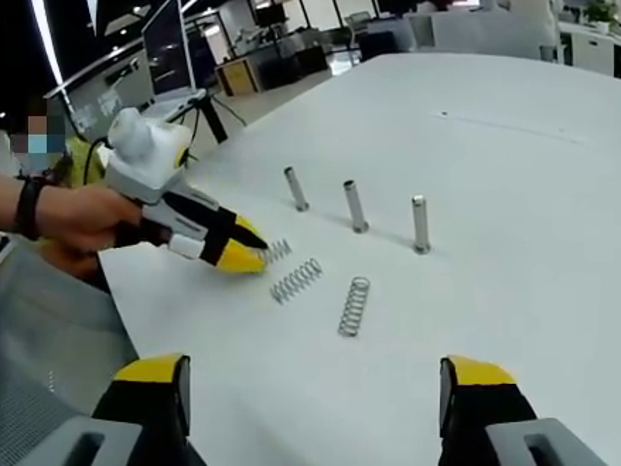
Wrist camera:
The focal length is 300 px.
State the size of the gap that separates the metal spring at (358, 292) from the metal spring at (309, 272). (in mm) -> 39 mm
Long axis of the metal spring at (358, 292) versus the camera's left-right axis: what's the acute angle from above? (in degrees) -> 72 deg
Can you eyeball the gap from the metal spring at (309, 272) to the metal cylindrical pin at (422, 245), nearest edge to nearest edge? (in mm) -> 92 mm
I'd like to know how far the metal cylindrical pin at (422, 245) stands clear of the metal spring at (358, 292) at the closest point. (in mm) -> 55 mm
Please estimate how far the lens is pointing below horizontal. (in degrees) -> 38 deg
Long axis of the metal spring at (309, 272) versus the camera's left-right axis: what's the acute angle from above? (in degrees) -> 35 deg
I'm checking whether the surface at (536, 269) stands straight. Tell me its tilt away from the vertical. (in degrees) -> 90 deg
